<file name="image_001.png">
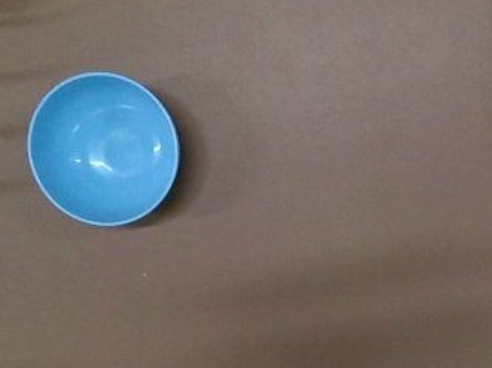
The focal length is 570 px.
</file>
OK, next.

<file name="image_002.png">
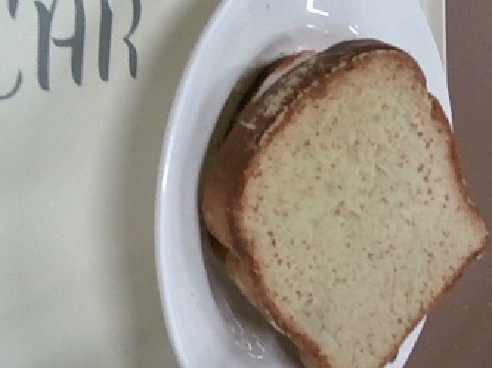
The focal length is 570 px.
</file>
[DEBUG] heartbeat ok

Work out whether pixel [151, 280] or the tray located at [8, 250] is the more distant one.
pixel [151, 280]
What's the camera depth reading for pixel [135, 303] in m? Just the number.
0.21
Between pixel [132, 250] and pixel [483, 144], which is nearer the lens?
pixel [132, 250]
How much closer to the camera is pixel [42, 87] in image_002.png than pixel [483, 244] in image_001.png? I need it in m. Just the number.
0.34
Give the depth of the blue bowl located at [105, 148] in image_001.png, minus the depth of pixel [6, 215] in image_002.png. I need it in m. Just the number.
0.41
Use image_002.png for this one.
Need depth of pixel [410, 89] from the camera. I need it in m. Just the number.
0.22
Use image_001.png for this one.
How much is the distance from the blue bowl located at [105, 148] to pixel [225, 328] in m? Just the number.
0.21
